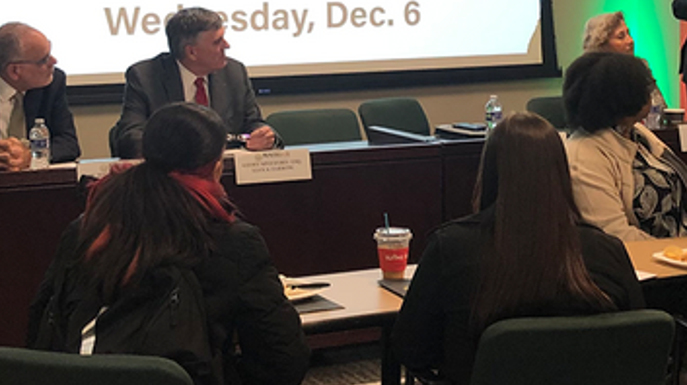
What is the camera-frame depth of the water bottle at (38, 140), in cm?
424.2
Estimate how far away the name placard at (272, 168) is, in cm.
428.5
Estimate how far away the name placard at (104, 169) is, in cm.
402.3
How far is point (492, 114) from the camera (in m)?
5.027
